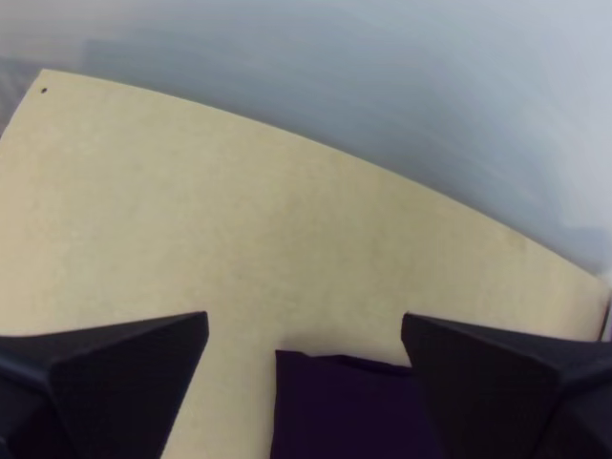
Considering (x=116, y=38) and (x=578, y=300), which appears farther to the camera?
(x=578, y=300)

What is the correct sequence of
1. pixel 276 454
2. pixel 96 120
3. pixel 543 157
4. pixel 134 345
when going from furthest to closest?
pixel 543 157 > pixel 96 120 > pixel 276 454 > pixel 134 345

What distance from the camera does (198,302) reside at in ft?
0.79

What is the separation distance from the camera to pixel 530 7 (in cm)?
19.9

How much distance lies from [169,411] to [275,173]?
23.3cm

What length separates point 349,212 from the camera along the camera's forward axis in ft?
0.97

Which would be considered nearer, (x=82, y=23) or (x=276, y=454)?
(x=276, y=454)

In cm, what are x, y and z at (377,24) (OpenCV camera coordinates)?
(7.3, -21.1, 28.5)

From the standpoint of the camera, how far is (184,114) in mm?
274

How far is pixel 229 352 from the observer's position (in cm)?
23.8

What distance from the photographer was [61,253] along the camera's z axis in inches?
8.45

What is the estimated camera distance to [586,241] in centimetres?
53.8

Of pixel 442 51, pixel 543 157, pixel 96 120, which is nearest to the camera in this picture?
pixel 96 120

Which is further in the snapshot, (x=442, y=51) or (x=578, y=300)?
(x=578, y=300)

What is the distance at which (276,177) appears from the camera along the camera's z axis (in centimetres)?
28.5

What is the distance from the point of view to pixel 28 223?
0.686 ft

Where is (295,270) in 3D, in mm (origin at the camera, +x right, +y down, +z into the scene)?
(-9, 34, 269)

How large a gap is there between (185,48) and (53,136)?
0.21 metres

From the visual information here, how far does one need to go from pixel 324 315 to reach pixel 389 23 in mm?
290

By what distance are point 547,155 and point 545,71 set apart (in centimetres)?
16.2

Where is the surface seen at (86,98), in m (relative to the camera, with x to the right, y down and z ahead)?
(-0.211, -0.128, 0.249)

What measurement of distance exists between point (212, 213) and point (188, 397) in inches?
5.89

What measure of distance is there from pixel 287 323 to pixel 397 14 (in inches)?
12.08
